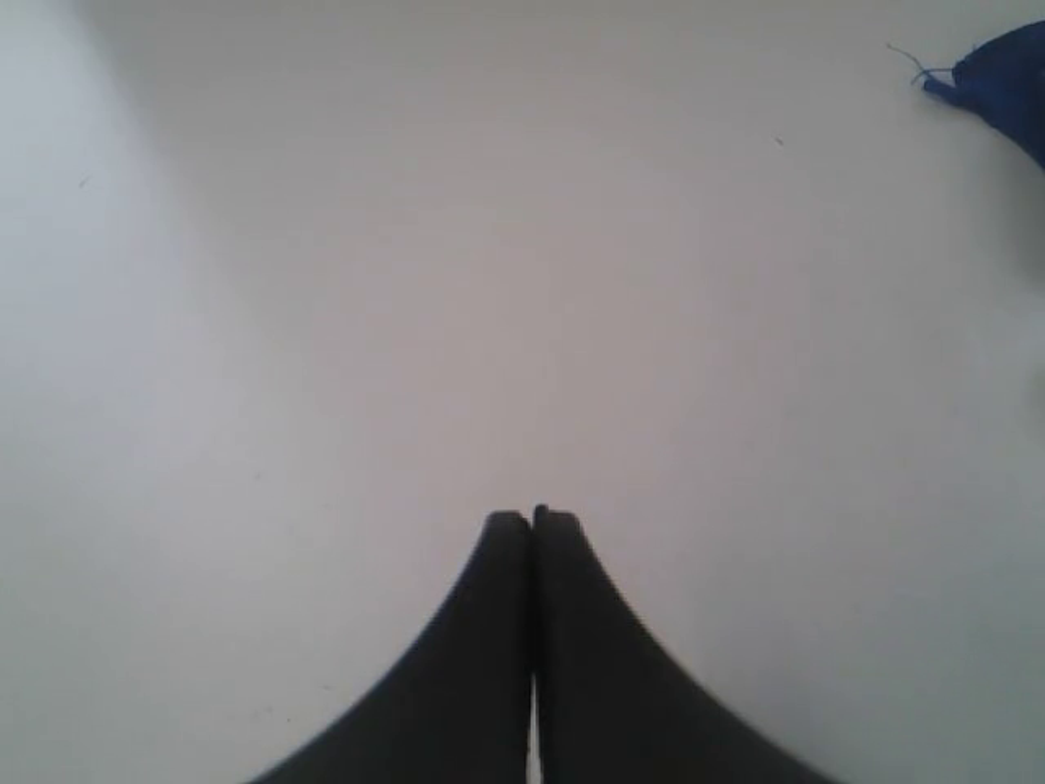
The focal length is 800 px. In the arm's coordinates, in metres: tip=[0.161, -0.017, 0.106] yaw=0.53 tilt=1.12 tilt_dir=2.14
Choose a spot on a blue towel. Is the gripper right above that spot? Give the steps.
Blue towel: pixel (1000, 82)
Spot straight below the gripper: below the picture
Gap right in the picture ≈ 0.215 m
Gap up in the picture ≈ 0.295 m
Picture right, in the arm's axes = (cos(yaw), sin(yaw)) = (cos(0.53), sin(0.53)) = (0.863, 0.506)
Picture up, in the arm's axes = (-sin(yaw), cos(yaw)) = (-0.506, 0.863)
Move = gap right × picture right + gap up × picture up = 0.215 × (0.863, 0.506) + 0.295 × (-0.506, 0.863) = (0.036, 0.363) m
New position = tip + move = (0.161, -0.017) + (0.036, 0.363) = (0.197, 0.346) m
Distance to move = √(0.036² + 0.363²) = 0.365 m
Lined up (within 0.02 m)? 0.365 ≥ 0.02, so no
